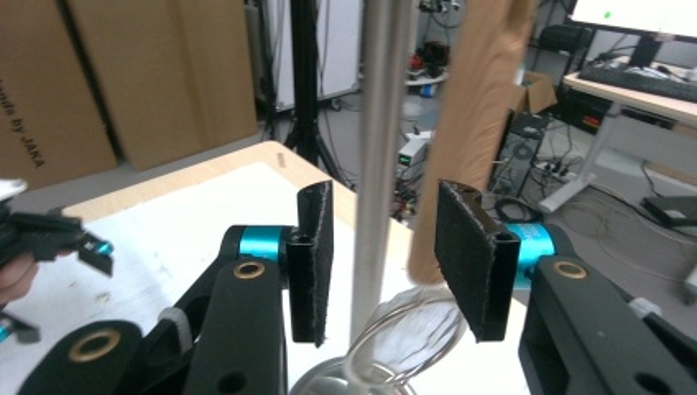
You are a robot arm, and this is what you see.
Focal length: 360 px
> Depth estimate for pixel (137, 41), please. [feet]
5.1 feet from the camera.
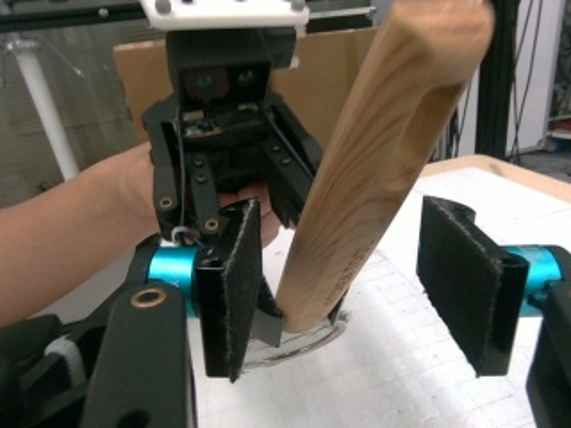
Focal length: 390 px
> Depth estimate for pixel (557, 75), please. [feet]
8.6 feet from the camera.
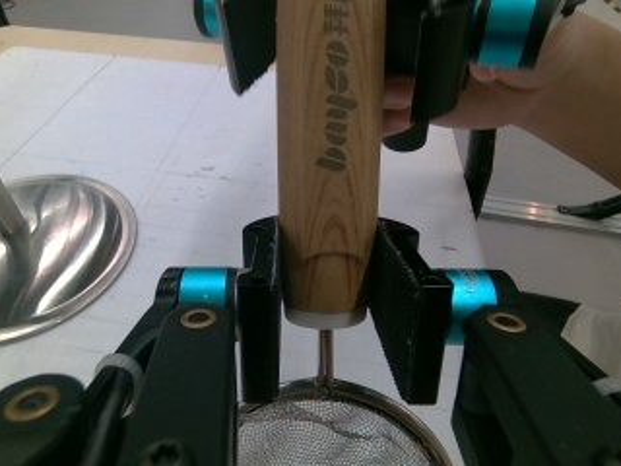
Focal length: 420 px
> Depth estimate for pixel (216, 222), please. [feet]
1.0 feet from the camera.
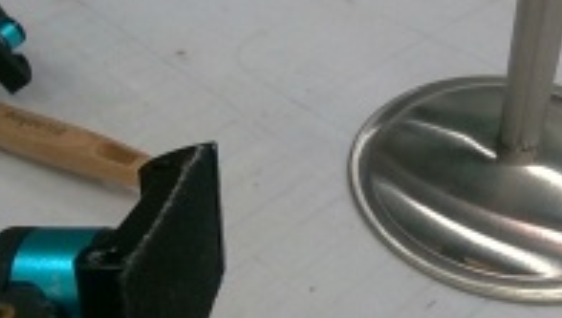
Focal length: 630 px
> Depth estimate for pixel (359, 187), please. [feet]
0.9 feet from the camera.
